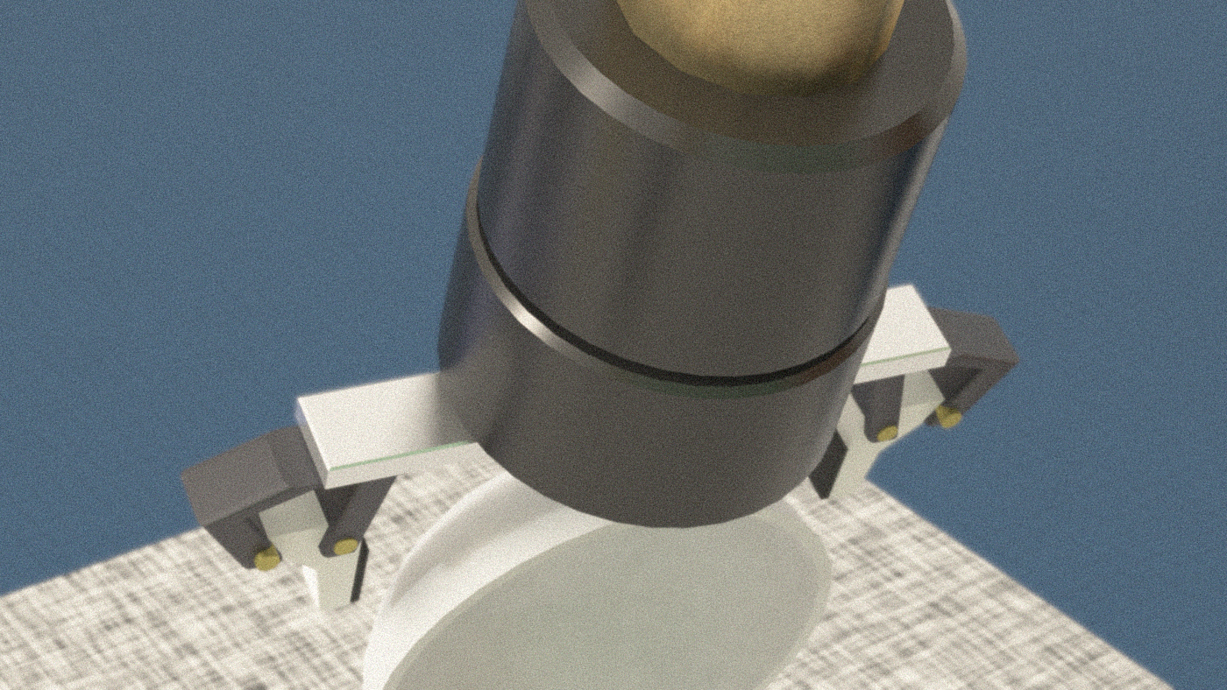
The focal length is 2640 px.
From where this photo was taken, how far away is the bowl at (596, 600)?
(A) 36.3cm
(B) 92.2cm
(C) 57.8cm
Answer: C
Please compute the straight-line distance between the bowl at (596, 600) and the spot at pixel (624, 679).
(A) 1.9cm
(B) 3.0cm
Answer: A
What's the 3D distance the spot at pixel (491, 622) to the spot at pixel (443, 243)?
(A) 210.7cm
(B) 132.9cm
(C) 52.9cm
(D) 83.8cm
Answer: A
how far away is the spot at pixel (1131, 666) from the camera in this shot
(A) 23.3cm
(B) 42.0cm
(C) 136.7cm
(D) 75.8cm
Answer: D
Say how far the spot at pixel (1131, 666) is from the spot at pixel (588, 625).
(A) 114.8cm
(B) 52.2cm
(C) 23.8cm
(D) 10.8cm
Answer: C
How far does the spot at pixel (573, 586) sit from the spot at pixel (670, 594)?
(A) 4.0cm
(B) 7.6cm
(C) 2.1cm
Answer: C
How far does the spot at pixel (443, 243) lie from the point of view of this shot?
(A) 497.9cm
(B) 142.8cm
(C) 266.6cm
Answer: C
